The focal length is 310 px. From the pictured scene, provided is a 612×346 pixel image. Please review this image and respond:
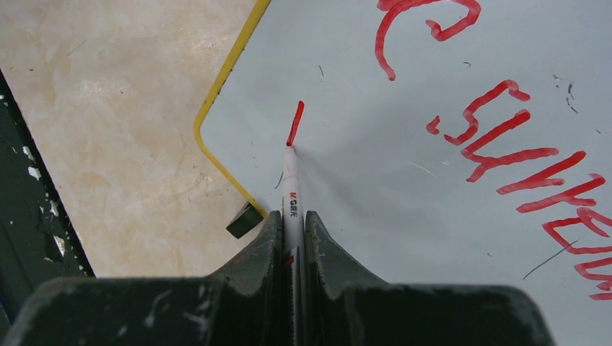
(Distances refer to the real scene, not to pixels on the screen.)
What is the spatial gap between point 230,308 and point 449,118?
12.7 centimetres

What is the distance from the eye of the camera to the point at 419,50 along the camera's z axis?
0.126 metres

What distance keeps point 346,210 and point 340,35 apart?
0.100m

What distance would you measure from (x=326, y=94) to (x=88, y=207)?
21.9 centimetres

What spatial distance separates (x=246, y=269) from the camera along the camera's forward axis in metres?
0.080

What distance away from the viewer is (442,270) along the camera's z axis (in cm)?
17.7

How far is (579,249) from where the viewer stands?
135mm

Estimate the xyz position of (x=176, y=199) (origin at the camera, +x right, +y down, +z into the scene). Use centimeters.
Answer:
(-10.7, 2.0, 25.6)

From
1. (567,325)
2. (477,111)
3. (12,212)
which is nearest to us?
(477,111)

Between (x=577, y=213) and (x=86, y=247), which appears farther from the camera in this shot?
(x=86, y=247)

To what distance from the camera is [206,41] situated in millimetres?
255

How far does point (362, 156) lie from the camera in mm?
166

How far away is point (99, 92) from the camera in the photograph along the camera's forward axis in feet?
0.818

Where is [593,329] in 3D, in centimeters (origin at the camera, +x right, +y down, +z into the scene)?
(13.9, 7.4, 14.9)

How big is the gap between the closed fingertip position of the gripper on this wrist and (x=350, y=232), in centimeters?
6.2

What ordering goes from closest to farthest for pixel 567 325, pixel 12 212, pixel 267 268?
pixel 267 268
pixel 567 325
pixel 12 212

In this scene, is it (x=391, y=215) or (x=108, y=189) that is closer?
(x=391, y=215)

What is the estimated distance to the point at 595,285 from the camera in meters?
0.139

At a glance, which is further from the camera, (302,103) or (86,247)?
(86,247)

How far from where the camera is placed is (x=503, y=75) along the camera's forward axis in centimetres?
11.7

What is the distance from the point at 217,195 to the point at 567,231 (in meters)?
0.224

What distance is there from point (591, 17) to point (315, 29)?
99mm

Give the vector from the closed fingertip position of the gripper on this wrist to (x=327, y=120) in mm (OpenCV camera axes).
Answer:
(15, -49, 16)

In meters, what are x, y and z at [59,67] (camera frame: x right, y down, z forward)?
(-0.198, -0.087, 0.247)

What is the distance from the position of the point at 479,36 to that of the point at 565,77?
0.032m

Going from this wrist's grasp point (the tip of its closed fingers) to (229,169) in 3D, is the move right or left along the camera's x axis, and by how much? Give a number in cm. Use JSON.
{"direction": "left", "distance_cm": 5.2}

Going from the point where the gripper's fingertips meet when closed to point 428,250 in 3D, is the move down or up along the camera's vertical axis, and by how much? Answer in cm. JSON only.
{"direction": "down", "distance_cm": 2.2}
